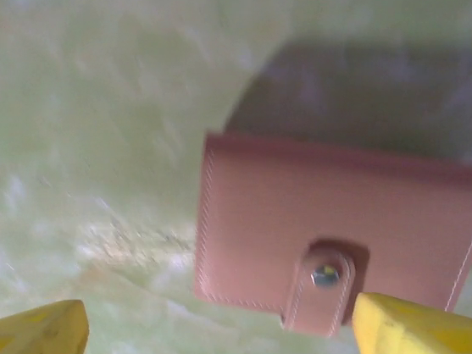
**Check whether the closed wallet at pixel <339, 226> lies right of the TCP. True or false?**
true

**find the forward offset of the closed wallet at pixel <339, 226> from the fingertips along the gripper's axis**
~1.5 inches

